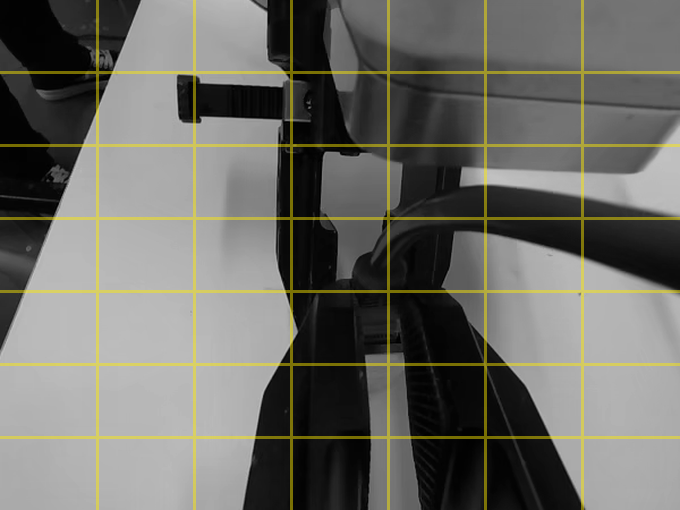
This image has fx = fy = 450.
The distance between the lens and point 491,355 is 7 centimeters.
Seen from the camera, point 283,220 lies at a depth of 12 centimeters.
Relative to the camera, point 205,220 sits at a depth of 18 centimeters.
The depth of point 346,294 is 8 centimeters.
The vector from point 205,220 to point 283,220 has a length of 6 centimeters.
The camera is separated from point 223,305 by 16 centimeters.
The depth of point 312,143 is 12 centimeters.
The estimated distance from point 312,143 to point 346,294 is 5 centimeters.
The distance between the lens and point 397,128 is 6 centimeters.
